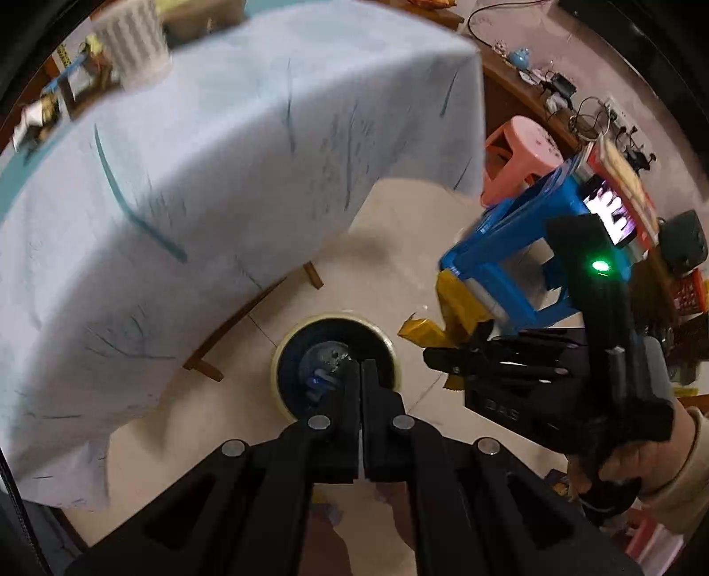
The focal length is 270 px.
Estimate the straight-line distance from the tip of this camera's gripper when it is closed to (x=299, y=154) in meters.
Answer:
0.126

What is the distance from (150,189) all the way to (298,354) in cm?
56.5

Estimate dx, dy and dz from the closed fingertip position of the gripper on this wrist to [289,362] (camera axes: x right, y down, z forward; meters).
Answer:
(-0.134, 0.096, 0.422)

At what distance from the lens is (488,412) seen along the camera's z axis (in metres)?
0.113

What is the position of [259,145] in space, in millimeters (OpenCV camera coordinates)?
(-48, -79, 118)

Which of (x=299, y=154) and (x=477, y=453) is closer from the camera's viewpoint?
(x=477, y=453)

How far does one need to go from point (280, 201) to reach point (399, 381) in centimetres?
40.2

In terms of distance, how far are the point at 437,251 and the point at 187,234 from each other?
0.798 metres

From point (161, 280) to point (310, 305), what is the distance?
2.022ft

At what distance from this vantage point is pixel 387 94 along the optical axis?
0.151 metres

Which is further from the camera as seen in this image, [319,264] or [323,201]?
[319,264]

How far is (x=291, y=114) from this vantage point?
117 mm

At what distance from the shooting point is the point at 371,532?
0.596 metres

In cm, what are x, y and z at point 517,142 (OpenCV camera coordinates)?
(52.7, -50.4, 65.4)

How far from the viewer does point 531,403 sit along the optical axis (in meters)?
0.097

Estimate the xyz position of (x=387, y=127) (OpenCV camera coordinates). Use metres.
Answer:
(0.028, -0.143, 0.193)

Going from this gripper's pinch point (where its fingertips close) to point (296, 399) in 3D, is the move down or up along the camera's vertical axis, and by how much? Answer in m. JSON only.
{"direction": "down", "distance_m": 0.179}

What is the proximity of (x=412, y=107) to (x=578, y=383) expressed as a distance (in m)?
0.242

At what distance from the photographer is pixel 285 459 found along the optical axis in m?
0.063

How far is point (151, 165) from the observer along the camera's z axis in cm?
9.4

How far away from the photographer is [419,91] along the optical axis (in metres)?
0.176

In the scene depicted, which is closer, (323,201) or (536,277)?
(323,201)

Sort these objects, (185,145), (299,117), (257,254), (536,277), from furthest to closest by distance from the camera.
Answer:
1. (536,277)
2. (257,254)
3. (299,117)
4. (185,145)

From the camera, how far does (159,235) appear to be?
0.109m

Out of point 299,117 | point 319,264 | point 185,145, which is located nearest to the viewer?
point 185,145

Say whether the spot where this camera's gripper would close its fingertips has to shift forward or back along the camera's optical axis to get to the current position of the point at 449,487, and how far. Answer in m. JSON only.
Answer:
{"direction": "back", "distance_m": 0.082}

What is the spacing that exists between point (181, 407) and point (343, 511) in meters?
0.553
